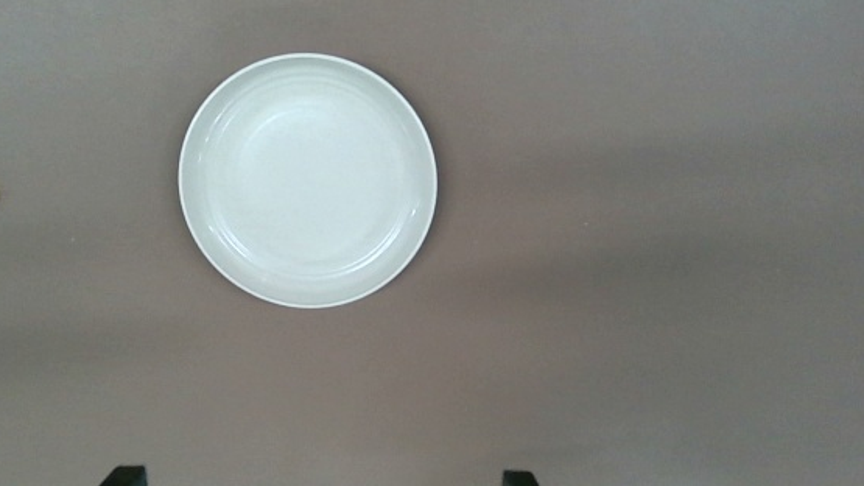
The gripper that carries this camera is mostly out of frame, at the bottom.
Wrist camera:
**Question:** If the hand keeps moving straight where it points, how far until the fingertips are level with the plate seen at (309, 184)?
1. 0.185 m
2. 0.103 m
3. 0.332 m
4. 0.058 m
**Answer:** 3. 0.332 m

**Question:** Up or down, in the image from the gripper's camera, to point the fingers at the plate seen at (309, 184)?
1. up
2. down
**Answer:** 1. up

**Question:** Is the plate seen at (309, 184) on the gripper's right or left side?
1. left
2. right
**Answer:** 1. left

